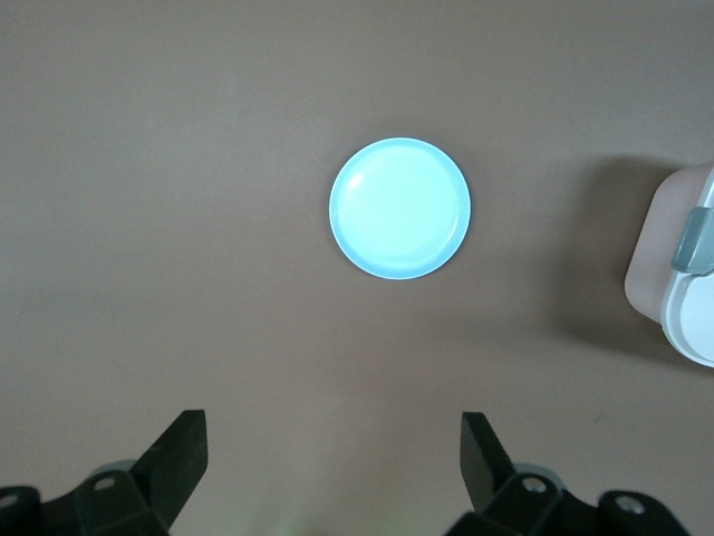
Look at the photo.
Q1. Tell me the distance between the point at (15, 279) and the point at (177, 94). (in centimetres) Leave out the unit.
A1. 38.0

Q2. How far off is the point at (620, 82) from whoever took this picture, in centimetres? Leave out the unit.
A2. 54.3

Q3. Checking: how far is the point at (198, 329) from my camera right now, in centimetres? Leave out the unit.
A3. 64.1

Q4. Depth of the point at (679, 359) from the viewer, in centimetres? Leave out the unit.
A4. 59.2

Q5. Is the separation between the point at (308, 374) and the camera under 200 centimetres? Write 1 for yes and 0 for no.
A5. 1

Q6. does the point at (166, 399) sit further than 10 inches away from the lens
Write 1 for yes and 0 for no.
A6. 1

